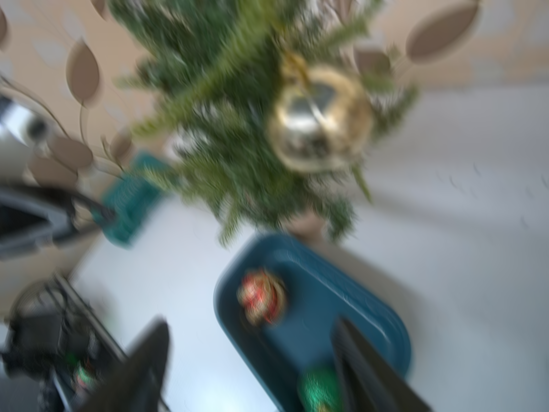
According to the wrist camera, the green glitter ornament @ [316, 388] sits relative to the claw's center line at 9.1 in down.
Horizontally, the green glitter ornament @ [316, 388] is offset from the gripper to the right.
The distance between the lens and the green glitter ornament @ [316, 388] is 11.1 in.
